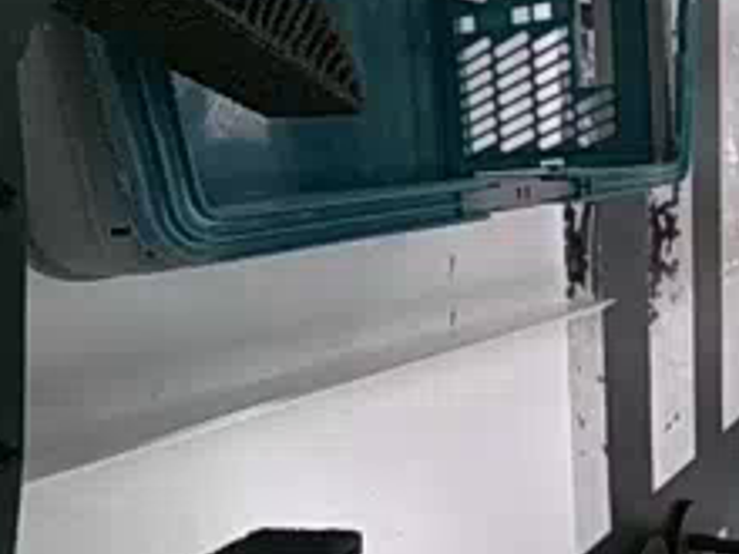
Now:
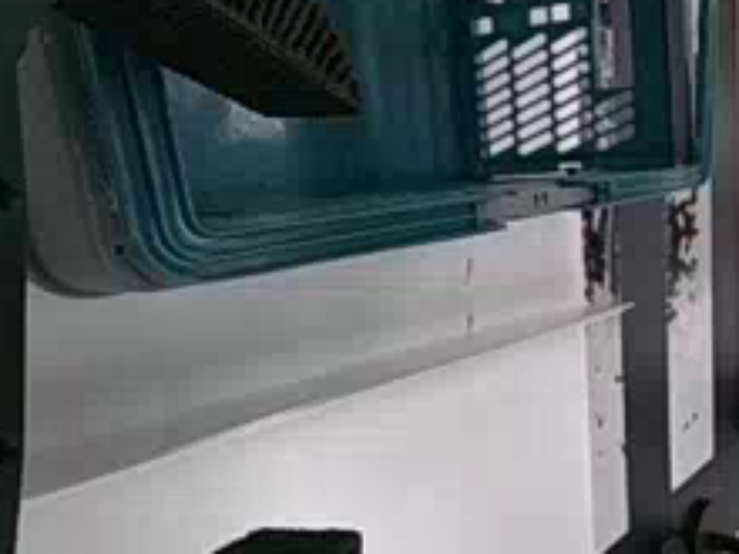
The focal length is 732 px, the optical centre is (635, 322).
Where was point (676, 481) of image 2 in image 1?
[658, 481]
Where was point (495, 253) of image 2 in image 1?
[478, 251]
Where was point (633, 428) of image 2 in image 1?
[614, 427]
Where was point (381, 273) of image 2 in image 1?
[365, 267]
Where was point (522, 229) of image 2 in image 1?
[505, 224]
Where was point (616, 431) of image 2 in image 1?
[598, 431]
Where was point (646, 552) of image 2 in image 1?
[629, 552]
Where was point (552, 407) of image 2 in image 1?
[534, 402]
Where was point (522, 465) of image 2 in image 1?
[505, 458]
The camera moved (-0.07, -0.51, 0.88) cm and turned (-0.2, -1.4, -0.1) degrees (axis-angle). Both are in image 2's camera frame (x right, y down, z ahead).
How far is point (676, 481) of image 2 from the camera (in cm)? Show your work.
Same point in image 1: (658, 481)
Lens distortion: small
Without the rotation = (658, 481) rotated by (0.2, 1.4, 0.1) degrees = (676, 479)
Disparity in y = 479 - 481 = -2 px, too small to triangulate
Depth by eye ≈ 267.2 cm
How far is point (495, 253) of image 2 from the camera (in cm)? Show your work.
Same point in image 1: (478, 251)
Lens distortion: small
Without the rotation = (478, 251) rotated by (0.2, 1.4, 0.1) degrees = (497, 249)
Disparity in y = 249 - 253 = -4 px, too small to triangulate
Depth by eye ≈ 48.6 cm
